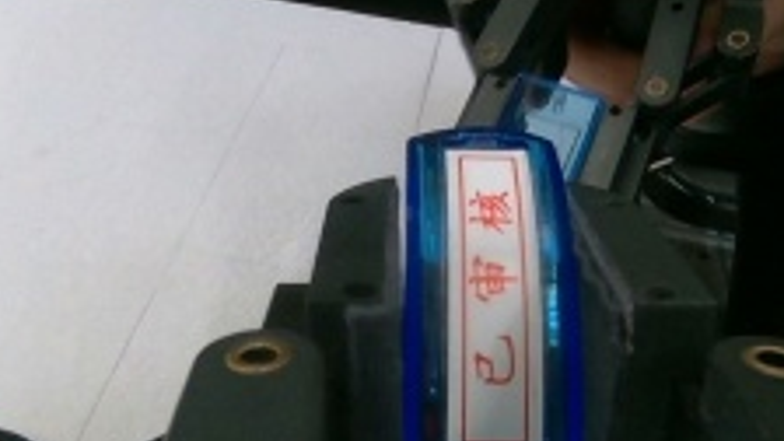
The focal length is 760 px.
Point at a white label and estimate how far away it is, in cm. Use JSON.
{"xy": [491, 351], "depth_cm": 9.7}
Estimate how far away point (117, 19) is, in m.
0.46
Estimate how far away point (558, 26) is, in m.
0.21
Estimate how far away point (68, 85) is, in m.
0.41
